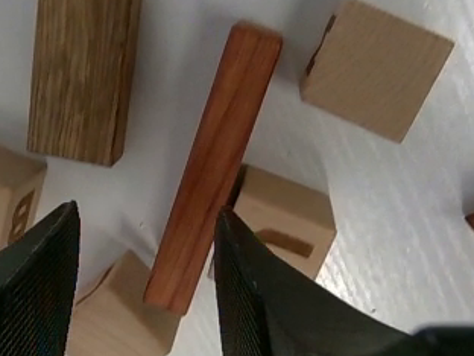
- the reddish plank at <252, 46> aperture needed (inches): 0.6
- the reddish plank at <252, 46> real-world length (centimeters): 8.9
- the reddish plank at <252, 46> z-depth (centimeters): 16.0
